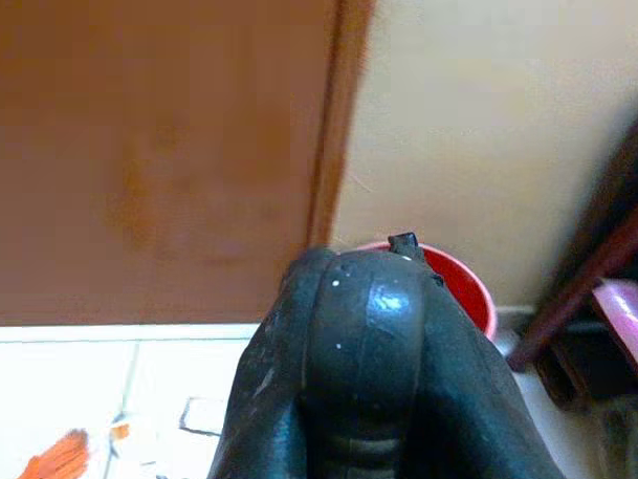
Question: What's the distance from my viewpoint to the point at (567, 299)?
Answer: Maybe 31.2 inches.

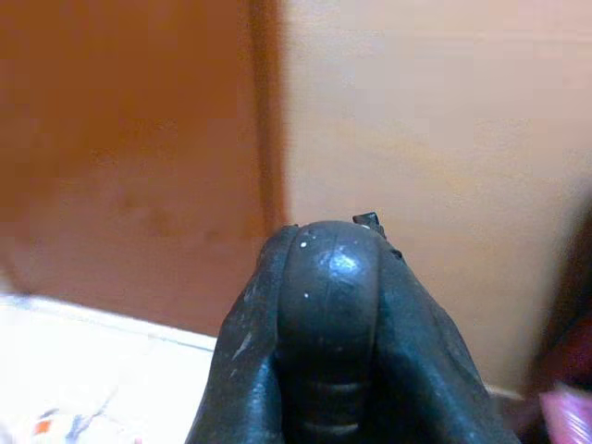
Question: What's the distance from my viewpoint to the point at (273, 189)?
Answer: Maybe 24.9 inches.

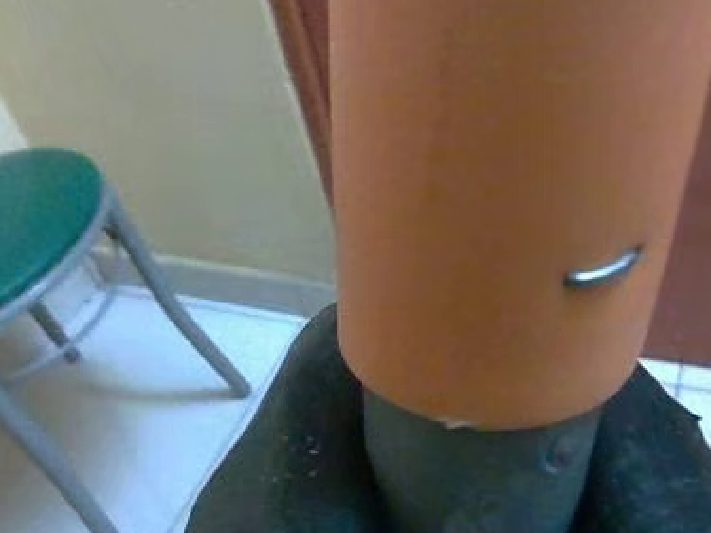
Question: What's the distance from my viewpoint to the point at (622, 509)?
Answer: Maybe 2.4 inches.

